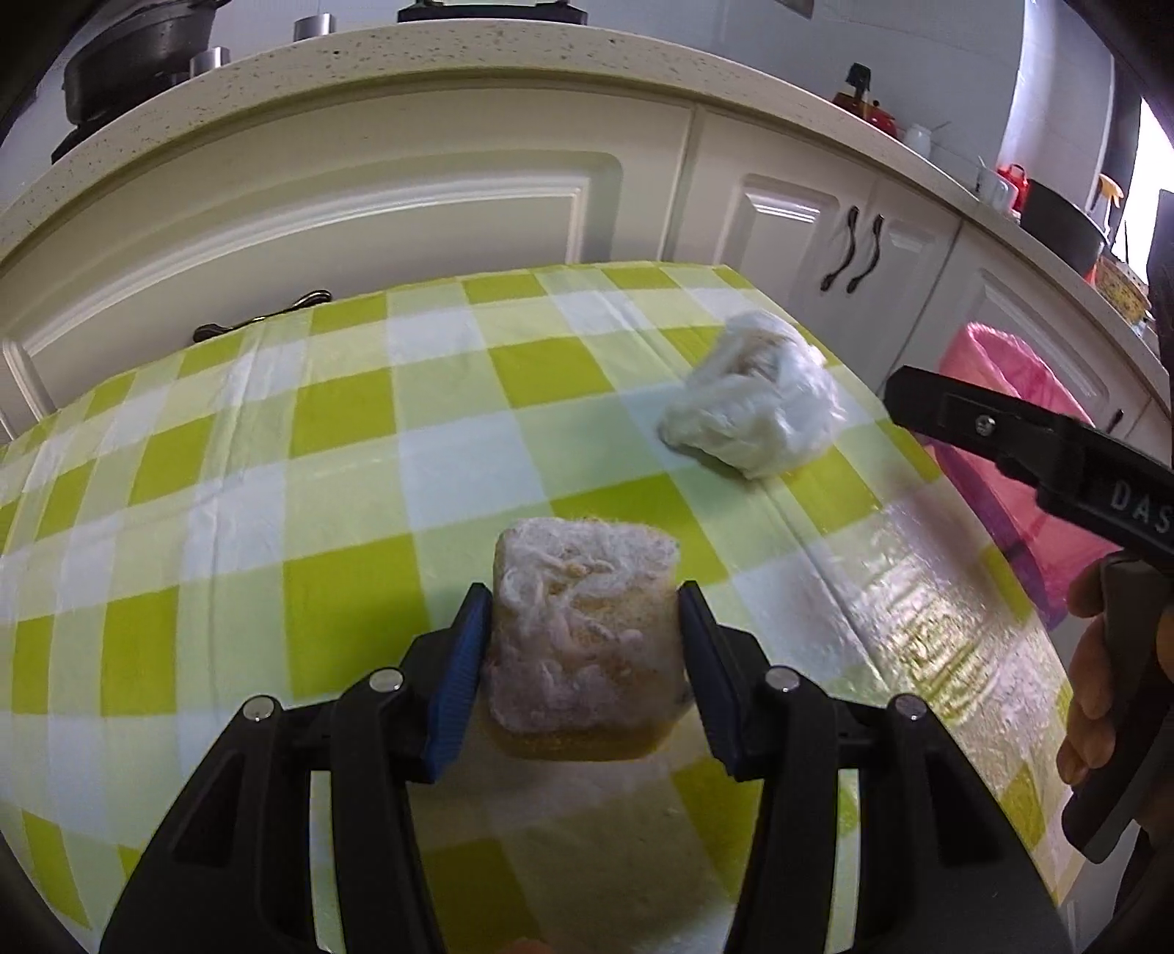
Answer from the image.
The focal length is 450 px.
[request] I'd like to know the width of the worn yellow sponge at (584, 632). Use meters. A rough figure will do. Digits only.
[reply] 0.05
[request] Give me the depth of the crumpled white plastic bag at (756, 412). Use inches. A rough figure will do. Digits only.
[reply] 7
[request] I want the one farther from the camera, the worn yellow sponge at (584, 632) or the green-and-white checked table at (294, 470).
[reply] green-and-white checked table
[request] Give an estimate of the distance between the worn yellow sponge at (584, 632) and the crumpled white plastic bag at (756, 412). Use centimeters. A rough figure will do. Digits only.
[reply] 11
